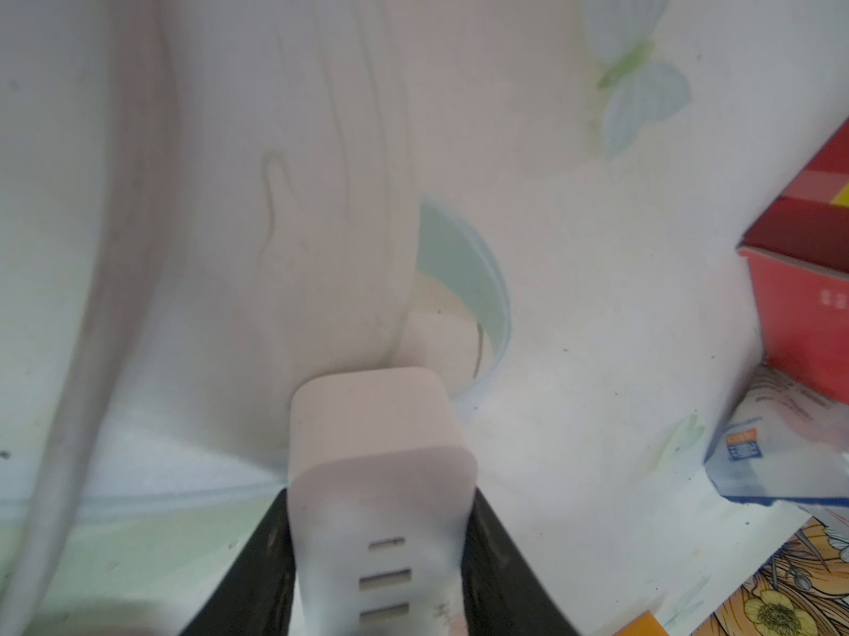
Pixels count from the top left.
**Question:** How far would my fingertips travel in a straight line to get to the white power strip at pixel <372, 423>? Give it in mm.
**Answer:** 34

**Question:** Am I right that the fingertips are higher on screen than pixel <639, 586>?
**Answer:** yes

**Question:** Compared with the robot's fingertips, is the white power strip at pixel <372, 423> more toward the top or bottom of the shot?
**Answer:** top

